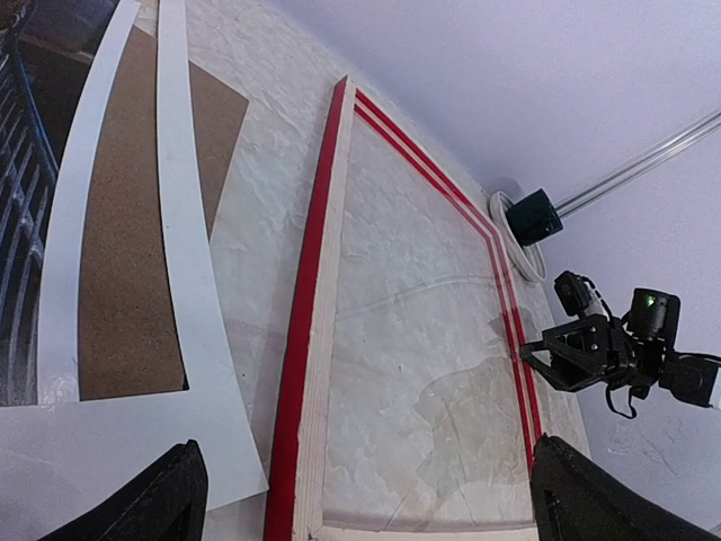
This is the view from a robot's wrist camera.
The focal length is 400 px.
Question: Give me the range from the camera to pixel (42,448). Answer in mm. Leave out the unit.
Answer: 94

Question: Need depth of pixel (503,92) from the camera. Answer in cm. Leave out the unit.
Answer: 57.7

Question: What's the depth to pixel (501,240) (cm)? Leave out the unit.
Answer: 60.5

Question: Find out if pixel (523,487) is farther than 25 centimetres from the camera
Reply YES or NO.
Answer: YES.

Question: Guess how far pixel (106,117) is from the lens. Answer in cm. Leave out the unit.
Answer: 16.9

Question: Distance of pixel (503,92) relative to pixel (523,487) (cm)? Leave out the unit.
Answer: 56.5

